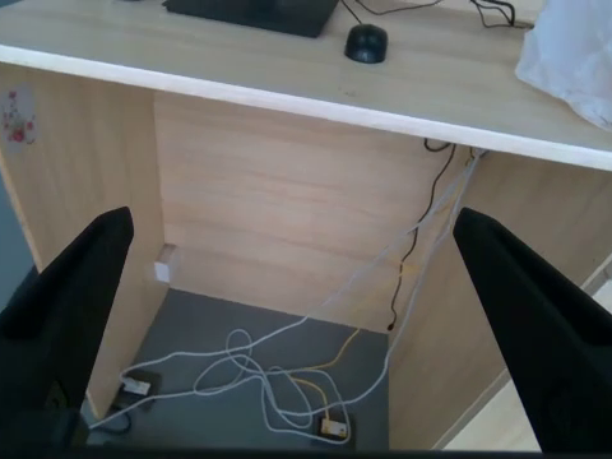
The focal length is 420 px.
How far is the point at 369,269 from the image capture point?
1.208 m

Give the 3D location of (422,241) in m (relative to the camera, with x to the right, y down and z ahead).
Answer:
(0.291, 0.031, 1.093)

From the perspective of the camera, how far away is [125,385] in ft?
3.596

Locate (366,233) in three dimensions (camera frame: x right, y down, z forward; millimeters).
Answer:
(155, 12, 1125)

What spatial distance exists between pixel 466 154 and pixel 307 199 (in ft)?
1.222

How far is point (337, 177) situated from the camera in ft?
3.348

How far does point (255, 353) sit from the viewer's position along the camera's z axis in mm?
1245

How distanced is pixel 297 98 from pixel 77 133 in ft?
1.483

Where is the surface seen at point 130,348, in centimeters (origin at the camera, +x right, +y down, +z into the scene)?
(-49.2, 33.5, 113.3)

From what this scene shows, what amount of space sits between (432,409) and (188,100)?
33.94 inches

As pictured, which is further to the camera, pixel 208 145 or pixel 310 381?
pixel 310 381

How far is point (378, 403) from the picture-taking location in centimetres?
119.9

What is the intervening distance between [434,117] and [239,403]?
0.982m

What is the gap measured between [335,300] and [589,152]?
3.141 ft

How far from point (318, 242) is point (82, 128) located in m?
0.669

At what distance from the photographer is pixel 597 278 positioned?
0.548 metres

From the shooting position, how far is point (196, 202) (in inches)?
43.82

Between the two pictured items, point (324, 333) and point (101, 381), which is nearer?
point (101, 381)

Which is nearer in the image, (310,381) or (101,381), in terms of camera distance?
(101,381)

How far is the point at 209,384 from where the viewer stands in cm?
116.2

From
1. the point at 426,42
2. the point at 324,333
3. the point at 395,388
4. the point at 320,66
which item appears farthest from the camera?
the point at 324,333

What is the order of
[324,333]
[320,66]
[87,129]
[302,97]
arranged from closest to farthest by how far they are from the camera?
[302,97] < [320,66] < [87,129] < [324,333]

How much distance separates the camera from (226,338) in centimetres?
126.6
